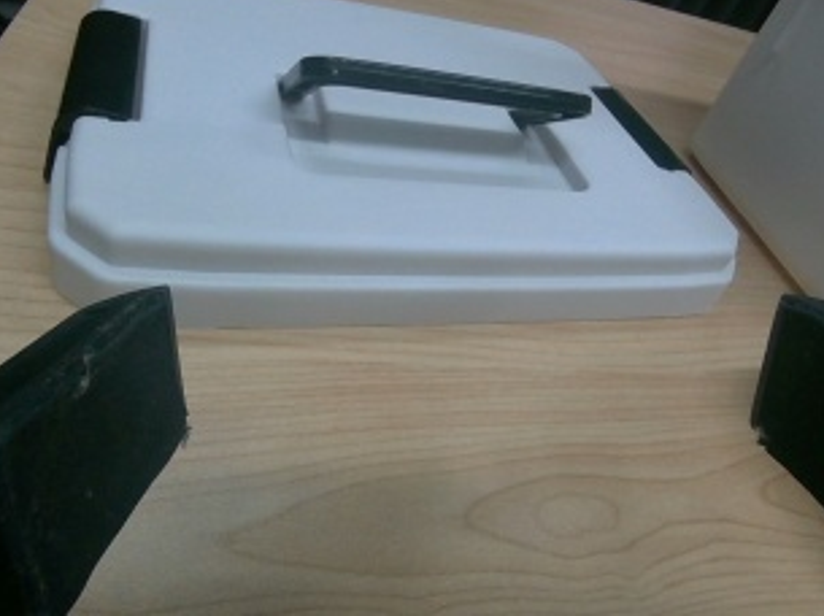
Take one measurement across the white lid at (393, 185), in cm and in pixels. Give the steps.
True size ≈ 23.1 cm
Edge pixels: (54, 125), (735, 246)
Size in the image = √((735 - 54)² + (246 - 125)²) = 692 px
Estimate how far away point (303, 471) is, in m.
0.142
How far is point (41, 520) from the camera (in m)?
0.061
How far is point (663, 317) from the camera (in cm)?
22.3
